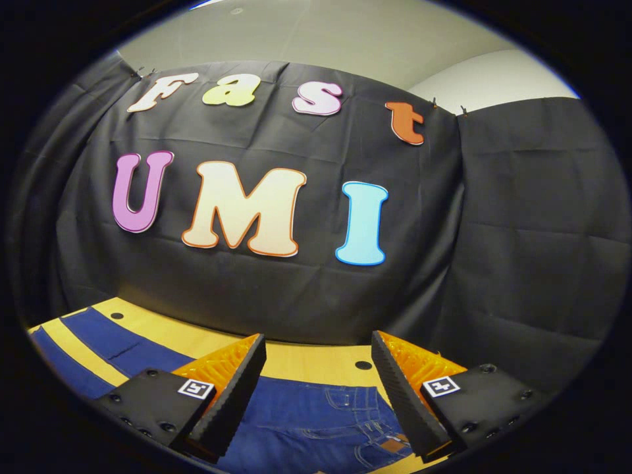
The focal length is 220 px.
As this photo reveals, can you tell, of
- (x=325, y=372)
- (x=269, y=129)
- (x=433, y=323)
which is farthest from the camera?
(x=433, y=323)

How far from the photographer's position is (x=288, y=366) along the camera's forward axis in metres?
0.495

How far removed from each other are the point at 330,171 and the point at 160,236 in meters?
0.584

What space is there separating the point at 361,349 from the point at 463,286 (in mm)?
508

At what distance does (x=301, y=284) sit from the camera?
613 millimetres

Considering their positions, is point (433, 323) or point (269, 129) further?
point (433, 323)

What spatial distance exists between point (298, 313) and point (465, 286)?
26.48 inches

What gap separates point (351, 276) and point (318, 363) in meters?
0.334

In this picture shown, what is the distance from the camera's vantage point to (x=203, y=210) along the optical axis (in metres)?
0.547

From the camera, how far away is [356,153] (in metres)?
0.674

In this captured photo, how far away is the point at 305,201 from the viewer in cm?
62.1

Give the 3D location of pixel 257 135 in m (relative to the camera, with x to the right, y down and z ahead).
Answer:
(-0.194, -0.378, 0.596)

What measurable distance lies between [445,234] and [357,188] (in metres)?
0.467

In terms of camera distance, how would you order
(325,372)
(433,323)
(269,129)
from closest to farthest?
(325,372) → (269,129) → (433,323)

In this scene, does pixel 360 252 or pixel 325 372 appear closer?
pixel 325 372

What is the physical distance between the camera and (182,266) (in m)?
0.533

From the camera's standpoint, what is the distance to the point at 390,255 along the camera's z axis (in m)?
0.690

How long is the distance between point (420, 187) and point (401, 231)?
23.0cm

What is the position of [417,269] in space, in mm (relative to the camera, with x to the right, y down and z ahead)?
(399, 144, 750)

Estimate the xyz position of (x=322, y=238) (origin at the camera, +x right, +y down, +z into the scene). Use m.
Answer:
(0.019, 0.006, 0.631)

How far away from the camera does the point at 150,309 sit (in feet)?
1.743

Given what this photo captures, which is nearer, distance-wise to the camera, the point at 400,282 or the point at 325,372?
the point at 325,372

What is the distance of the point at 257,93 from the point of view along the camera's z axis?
0.596 metres
